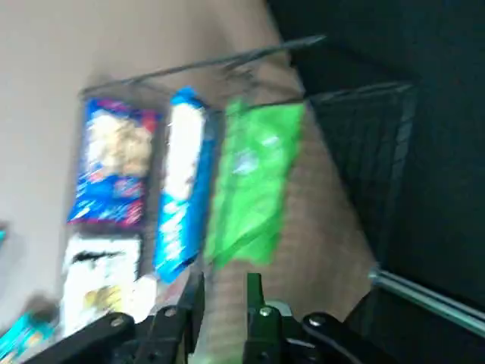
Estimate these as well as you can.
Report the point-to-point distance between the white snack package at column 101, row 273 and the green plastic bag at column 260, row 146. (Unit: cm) About 39.7 cm, straight-line.
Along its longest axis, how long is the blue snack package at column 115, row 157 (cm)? 19.5 cm end to end.
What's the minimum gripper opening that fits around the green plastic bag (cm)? About 4.6 cm, judging by the image.
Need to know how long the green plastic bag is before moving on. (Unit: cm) Best guess, 10.4 cm.
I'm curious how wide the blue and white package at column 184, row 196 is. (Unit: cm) Maybe 6.1 cm.
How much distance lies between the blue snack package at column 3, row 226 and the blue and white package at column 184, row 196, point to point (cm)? Approximately 30.9 cm.
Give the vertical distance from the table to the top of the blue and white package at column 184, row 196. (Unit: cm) Its top is 21.4 cm up.
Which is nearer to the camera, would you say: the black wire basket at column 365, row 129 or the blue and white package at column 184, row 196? The closer one is the blue and white package.
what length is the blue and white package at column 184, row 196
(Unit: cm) Best guess, 22.6 cm.
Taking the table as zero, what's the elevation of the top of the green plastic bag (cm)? It reaches 40.1 cm.
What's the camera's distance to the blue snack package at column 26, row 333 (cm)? Roughly 45.0 cm from the viewpoint.
